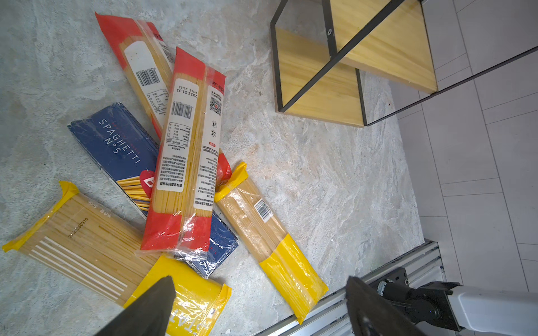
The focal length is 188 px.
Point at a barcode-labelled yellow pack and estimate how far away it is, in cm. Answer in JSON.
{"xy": [271, 240], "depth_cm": 34.4}
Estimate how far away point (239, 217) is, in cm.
32.6
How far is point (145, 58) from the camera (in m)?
0.286
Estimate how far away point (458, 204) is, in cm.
58.2
